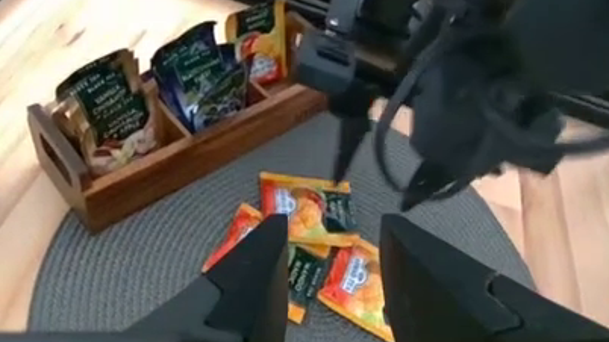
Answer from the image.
the orange-yellow tea sachet at (312, 200) broader than 20 centimetres

no

How much distance separates the camera from the orange-yellow tea sachet at (312, 200)? No need to be exact.

39 centimetres

